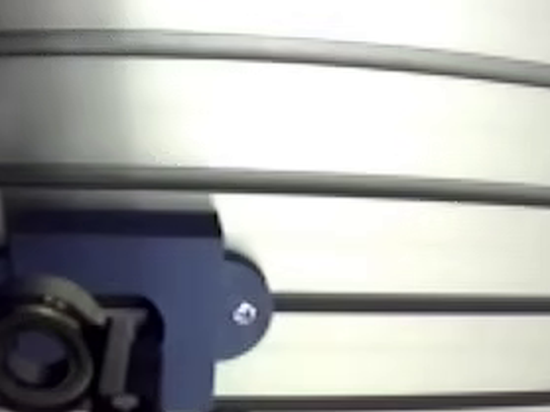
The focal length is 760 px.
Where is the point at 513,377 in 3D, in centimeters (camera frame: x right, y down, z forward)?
(11.2, 7.7, 33.2)

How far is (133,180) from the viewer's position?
279 mm

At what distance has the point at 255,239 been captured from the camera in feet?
0.949

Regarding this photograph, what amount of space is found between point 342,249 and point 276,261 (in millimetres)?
26

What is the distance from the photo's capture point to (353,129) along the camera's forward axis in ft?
0.919

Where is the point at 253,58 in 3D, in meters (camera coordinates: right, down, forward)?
(-0.007, -0.053, 0.270)

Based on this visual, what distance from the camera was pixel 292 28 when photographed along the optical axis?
0.264 metres

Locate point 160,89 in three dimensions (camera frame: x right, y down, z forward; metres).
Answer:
(-0.040, -0.041, 0.264)

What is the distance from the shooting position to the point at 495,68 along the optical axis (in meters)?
0.288

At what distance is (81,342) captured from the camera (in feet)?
0.538

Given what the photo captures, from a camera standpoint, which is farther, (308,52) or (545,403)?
(545,403)

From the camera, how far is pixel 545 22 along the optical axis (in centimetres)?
27.7

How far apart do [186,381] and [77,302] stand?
0.119 metres

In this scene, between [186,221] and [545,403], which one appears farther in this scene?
[545,403]

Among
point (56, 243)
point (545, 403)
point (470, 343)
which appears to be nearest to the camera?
point (56, 243)

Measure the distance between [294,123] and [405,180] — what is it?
53 mm

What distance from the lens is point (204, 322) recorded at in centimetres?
27.0

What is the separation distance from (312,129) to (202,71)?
46mm

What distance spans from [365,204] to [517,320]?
9.4cm

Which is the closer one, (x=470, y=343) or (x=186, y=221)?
(x=186, y=221)

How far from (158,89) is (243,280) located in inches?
3.08

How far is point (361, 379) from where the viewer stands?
0.319 m

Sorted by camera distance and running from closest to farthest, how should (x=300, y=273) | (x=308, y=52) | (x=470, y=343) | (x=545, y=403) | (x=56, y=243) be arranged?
(x=56, y=243) < (x=308, y=52) < (x=300, y=273) < (x=470, y=343) < (x=545, y=403)
